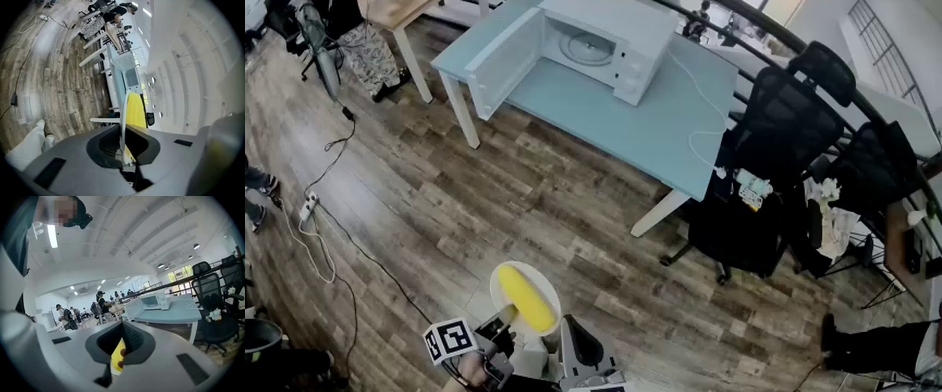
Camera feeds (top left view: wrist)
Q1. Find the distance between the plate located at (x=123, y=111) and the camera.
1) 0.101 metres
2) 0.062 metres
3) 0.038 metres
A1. 1) 0.101 metres

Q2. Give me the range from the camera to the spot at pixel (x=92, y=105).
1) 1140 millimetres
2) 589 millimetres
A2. 1) 1140 millimetres

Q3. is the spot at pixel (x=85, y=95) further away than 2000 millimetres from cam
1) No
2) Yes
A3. 1) No

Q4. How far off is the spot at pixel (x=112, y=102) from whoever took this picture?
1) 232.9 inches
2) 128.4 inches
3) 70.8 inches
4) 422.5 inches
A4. 3) 70.8 inches

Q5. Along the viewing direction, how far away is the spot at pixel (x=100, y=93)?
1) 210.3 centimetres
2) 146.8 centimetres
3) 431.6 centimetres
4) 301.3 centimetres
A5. 2) 146.8 centimetres

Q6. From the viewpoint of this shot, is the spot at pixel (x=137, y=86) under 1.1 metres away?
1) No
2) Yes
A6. 2) Yes

